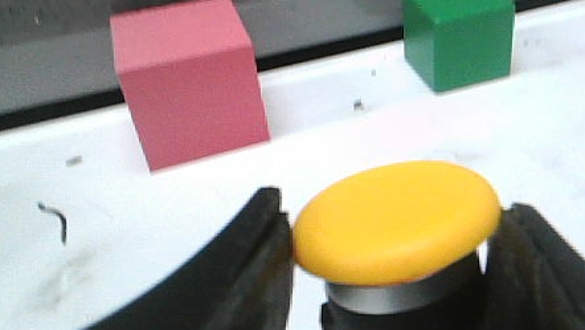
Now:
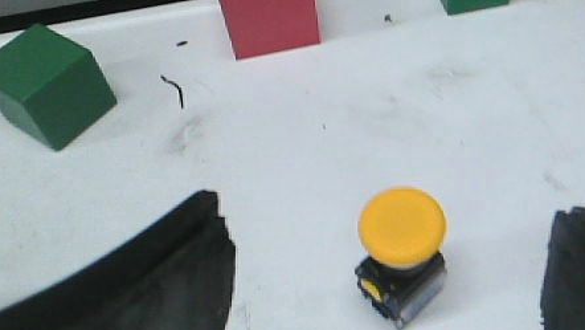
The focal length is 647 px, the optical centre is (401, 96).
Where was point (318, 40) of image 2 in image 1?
[266, 137]
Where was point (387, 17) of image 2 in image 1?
[356, 104]
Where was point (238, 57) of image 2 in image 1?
[153, 169]
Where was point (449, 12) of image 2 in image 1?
[436, 90]
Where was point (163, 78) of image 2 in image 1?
[40, 207]
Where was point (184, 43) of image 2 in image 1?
[77, 160]
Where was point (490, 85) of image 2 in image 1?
[508, 166]
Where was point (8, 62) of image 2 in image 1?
out of view
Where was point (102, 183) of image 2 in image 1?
out of view
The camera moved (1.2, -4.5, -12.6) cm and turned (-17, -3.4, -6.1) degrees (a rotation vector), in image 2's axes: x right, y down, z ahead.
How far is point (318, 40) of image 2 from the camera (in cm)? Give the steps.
In image 1: (266, 137)
Lens distortion: small
Corrected for the turn = (266, 137) rotated by (17, 3.4, 6.1) degrees = (309, -70)
Disparity in y = -70 − 40 = -110 px
Pixels from centre = -70 − 96 = -166 px
Depth = (focal length × move down − pixels from centre × move ahead) / disparity = (647 × (-4.5) − (-166) × (-12.6)) / (-110) = (-2911.5 − 2091.6) / (-110) = -5003.1 / (-110) = 45.5 cm
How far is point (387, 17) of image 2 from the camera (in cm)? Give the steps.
In image 1: (356, 104)
Lens distortion: small
Corrected for the turn = (356, 104) rotated by (17, 3.4, 6.1) degrees = (404, -96)
Disparity in y = -96 − 17 = -113 px
Pixels from centre = -96 − 96 = -192 px
Depth = (focal length × move down − pixels from centre × move ahead) / disparity = (647 × (-4.5) − (-192) × (-12.6)) / (-113) = (-2911.5 − 2419.2) / (-113) = -5330.7 / (-113) = 47.2 cm
